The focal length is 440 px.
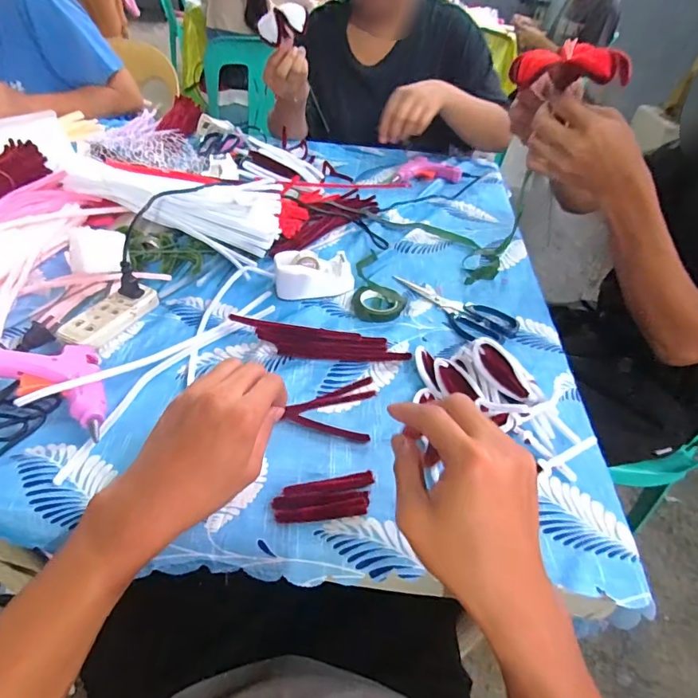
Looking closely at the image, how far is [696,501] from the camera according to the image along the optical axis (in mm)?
1207

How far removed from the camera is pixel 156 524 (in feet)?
0.947

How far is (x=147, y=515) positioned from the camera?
0.286 meters

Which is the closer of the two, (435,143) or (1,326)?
(1,326)

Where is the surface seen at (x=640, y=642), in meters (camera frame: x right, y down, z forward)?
(0.601, 0.606, 0.915)

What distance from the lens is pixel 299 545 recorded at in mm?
342

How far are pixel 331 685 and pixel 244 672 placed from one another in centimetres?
8.5

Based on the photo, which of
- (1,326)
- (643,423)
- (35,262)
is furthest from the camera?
(643,423)

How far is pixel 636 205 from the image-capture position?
1.639 feet

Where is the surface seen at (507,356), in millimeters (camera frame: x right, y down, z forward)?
(158, 8, 443)

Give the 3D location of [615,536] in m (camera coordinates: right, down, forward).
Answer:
(0.217, 0.152, 0.360)

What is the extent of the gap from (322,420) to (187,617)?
10.45 inches

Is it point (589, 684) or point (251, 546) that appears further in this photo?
point (251, 546)

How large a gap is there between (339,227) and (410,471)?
0.511 m

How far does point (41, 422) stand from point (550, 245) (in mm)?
2385

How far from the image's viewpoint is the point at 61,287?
1.813 feet

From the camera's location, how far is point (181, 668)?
0.457 m

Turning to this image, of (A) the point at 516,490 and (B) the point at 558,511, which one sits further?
(B) the point at 558,511

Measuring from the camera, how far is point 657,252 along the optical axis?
51.4 cm

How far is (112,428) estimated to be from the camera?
0.408 meters

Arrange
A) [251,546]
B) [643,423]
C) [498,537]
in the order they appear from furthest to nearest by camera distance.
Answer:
[643,423] → [251,546] → [498,537]

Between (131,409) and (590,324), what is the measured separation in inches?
30.87

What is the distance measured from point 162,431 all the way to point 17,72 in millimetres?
1100
